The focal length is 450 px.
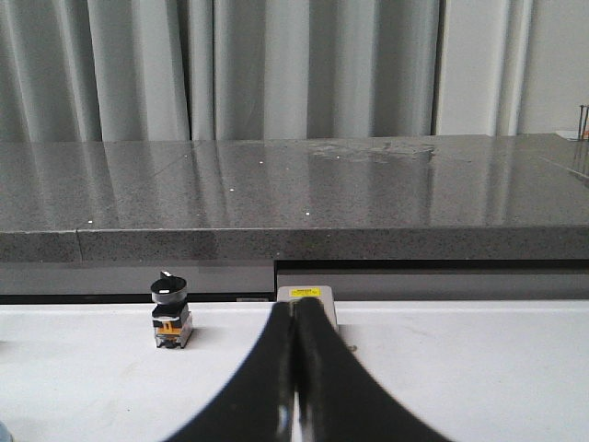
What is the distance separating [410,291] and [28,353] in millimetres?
418

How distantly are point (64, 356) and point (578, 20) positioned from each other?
1165 millimetres

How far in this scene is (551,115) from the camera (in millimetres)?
1080

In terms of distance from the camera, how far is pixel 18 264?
1.789 feet

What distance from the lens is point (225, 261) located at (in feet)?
1.747

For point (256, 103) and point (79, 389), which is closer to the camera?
point (79, 389)

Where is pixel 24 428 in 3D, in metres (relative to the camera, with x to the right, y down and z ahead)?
(-0.215, 0.175, 0.366)

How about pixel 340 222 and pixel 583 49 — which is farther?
pixel 583 49

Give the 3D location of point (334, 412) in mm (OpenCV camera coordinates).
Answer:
(6, 30, 67)

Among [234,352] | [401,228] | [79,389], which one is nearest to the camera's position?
[79,389]

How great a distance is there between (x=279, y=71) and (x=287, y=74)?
0.078 feet

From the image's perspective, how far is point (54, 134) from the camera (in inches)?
45.83

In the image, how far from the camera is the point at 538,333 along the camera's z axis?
0.472 meters

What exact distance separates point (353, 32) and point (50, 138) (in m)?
0.799

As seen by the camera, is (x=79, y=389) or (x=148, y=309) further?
(x=148, y=309)

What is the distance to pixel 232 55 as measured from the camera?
1.061 meters

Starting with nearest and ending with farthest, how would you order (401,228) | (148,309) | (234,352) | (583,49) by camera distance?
(234,352) < (401,228) < (148,309) < (583,49)

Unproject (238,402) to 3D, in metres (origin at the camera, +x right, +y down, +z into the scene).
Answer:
(-0.008, 0.030, 0.070)

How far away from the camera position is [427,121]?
1.112 m

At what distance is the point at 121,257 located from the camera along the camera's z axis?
0.528 meters

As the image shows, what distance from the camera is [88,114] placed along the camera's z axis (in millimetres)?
1123

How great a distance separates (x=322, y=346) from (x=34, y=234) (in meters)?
0.528

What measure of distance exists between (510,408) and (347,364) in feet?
1.191
